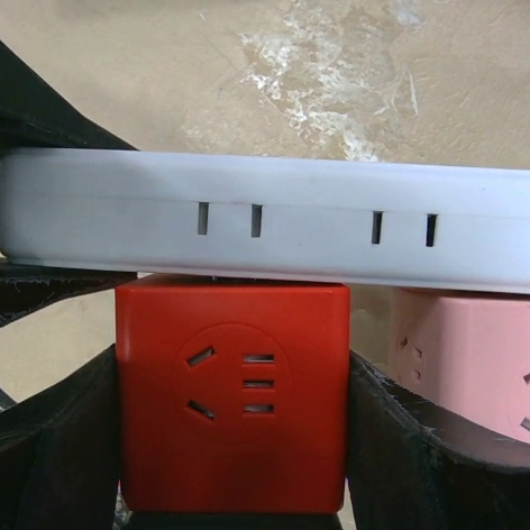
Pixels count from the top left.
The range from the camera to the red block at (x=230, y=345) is 12 cm.
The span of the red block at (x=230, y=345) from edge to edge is 6 cm.
